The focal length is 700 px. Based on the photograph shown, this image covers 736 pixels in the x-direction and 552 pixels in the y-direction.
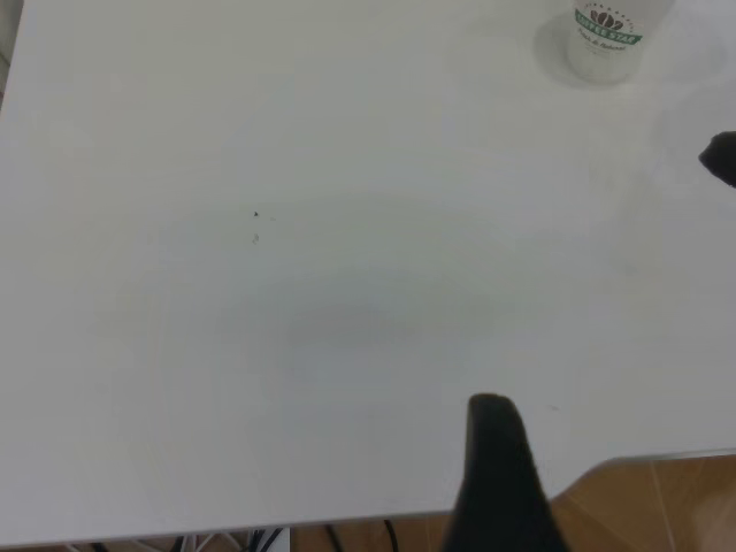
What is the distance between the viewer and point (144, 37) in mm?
634

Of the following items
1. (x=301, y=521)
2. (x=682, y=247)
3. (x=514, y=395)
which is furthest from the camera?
(x=682, y=247)

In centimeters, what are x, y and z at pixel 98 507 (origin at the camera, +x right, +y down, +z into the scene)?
(-17.8, 14.4, 45.8)

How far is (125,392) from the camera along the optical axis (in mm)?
491

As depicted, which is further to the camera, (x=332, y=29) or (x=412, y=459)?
(x=332, y=29)

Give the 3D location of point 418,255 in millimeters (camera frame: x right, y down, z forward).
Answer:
(32, -22, 534)

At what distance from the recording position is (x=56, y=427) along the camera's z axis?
0.48 meters

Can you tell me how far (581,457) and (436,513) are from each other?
16.05 inches

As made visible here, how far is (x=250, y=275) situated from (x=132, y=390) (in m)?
0.12

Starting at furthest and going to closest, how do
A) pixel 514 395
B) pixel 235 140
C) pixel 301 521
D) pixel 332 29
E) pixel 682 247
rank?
pixel 332 29 → pixel 235 140 → pixel 682 247 → pixel 514 395 → pixel 301 521

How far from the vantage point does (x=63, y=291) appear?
20.69 inches

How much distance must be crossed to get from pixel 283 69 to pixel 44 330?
29.1 cm

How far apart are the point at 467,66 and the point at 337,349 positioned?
0.28m

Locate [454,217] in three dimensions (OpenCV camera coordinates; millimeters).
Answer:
(61, -52, 548)

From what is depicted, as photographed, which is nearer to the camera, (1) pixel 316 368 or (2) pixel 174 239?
(1) pixel 316 368

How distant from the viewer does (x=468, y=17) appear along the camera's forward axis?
2.095 ft

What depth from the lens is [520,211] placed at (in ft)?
1.80

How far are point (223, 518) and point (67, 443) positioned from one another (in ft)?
0.39

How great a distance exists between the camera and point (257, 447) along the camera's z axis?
473 mm

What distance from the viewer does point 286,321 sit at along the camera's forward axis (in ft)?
1.68

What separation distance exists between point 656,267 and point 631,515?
34.56 inches

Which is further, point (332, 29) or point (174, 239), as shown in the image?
point (332, 29)

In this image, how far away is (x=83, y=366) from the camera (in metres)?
0.50
